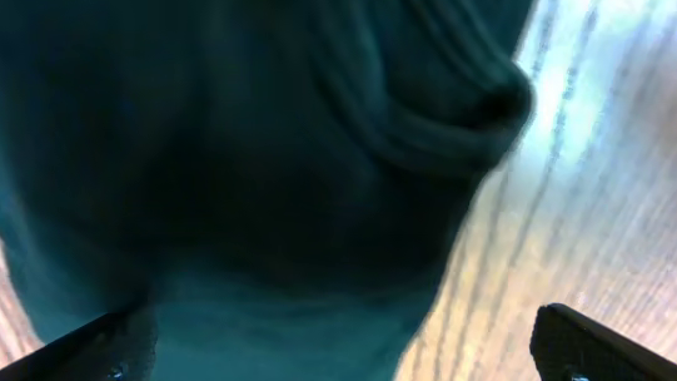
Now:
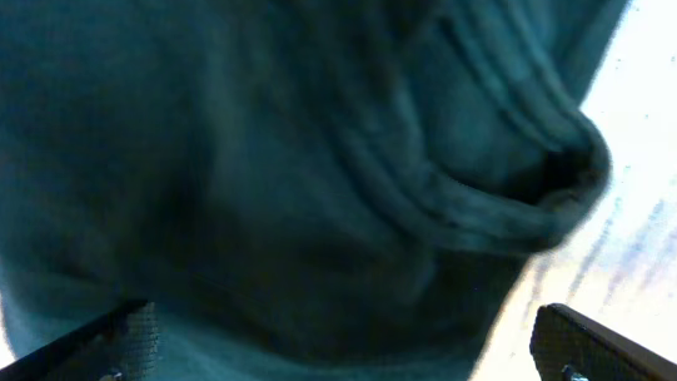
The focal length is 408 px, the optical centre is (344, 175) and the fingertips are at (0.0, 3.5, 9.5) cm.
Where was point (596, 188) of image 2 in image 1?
[521, 116]
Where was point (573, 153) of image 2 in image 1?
[503, 92]
